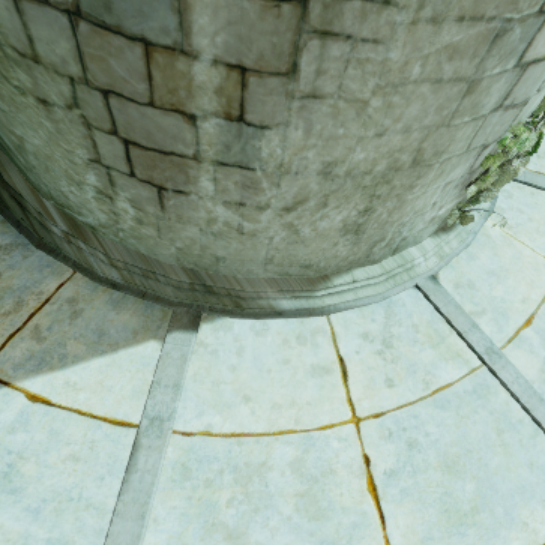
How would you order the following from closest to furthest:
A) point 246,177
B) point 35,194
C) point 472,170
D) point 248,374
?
point 246,177 < point 472,170 < point 248,374 < point 35,194

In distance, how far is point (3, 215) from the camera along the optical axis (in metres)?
4.67

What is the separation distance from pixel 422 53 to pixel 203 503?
3.37m

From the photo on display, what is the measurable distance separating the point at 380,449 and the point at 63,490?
2335 mm

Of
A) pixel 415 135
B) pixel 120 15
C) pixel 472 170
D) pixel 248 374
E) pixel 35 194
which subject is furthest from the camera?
pixel 35 194

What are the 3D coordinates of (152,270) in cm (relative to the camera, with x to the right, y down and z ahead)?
(-99, -3, 437)

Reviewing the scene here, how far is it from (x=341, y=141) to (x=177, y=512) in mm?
2847

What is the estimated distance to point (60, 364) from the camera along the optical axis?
4.13 metres

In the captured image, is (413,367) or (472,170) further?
(413,367)

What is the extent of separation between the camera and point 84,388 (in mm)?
4056

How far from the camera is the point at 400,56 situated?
7.61 feet

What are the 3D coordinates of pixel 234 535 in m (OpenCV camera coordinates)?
(-0.23, 1.87, 3.64)

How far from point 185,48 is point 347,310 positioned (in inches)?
111

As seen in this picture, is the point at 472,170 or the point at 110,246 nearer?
the point at 472,170

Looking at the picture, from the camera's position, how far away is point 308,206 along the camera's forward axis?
345 centimetres

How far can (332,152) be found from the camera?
116 inches

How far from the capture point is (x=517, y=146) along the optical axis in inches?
144

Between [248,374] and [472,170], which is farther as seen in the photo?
[248,374]

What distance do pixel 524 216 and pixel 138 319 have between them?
171 inches

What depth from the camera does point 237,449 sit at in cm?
391

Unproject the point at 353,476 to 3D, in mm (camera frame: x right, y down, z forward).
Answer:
(675, 1618, 3861)

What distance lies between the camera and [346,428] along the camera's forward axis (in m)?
4.03

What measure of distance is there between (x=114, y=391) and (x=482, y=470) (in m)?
3.08
